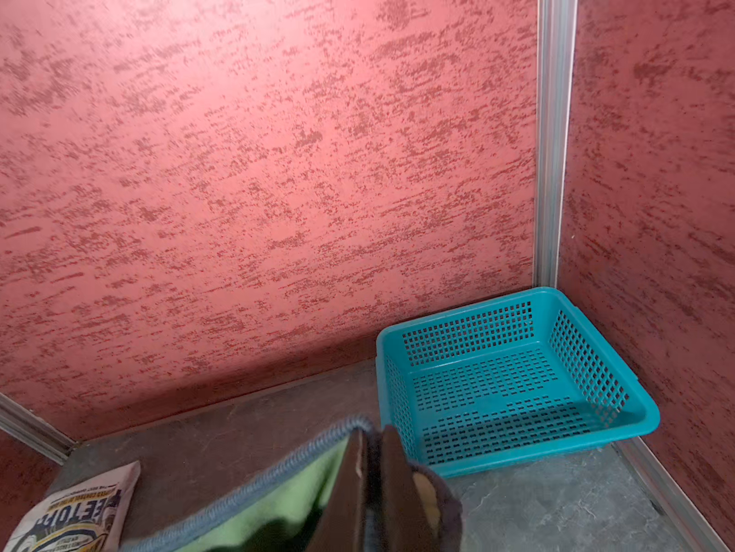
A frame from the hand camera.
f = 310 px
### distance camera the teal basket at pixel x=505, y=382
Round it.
Estimated at 23 in.

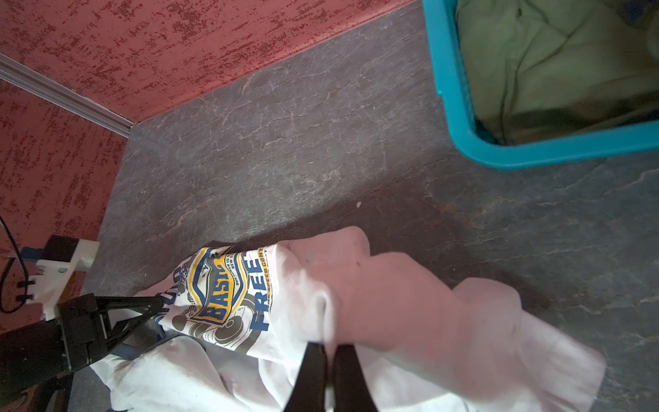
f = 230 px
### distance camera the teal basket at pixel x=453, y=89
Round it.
Estimated at 7 in.

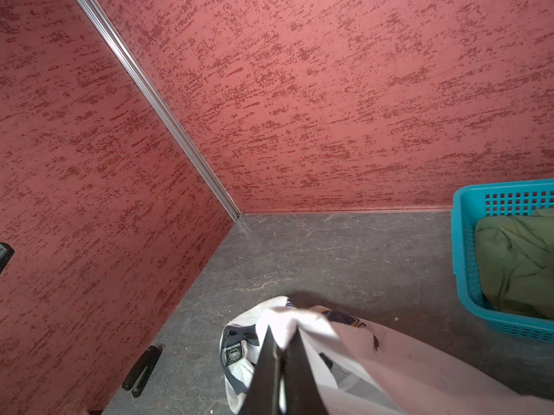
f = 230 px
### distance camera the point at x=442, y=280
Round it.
Estimated at 18 in.

